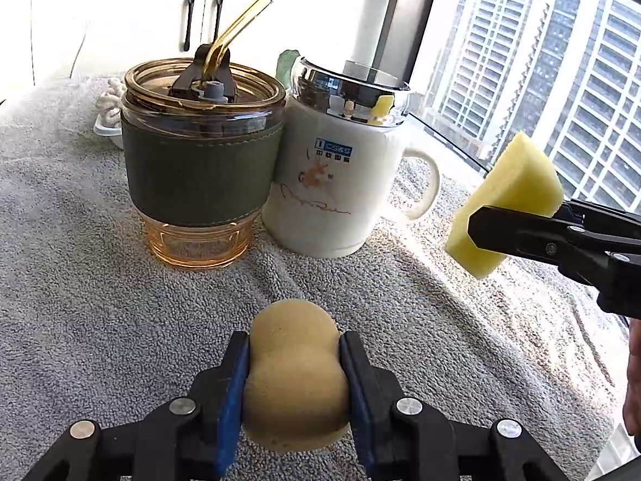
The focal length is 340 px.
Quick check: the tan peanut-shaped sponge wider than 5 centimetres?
nope

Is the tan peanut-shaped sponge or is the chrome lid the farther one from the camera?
chrome lid

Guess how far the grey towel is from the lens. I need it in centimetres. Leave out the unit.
16.3

